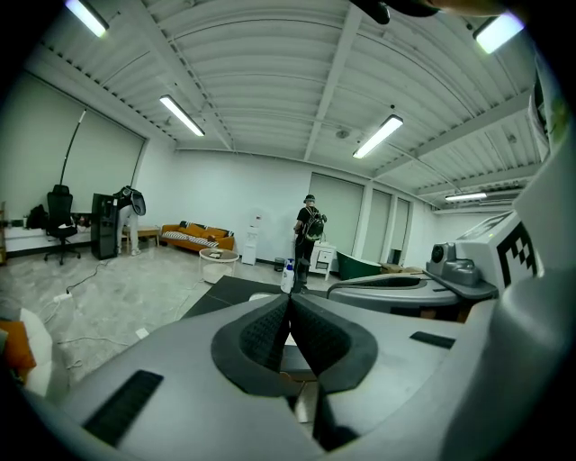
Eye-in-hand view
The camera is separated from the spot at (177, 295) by 4.4 ft.
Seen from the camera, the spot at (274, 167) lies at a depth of 11.2 ft.
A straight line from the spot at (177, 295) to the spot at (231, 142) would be 11.4 ft long.
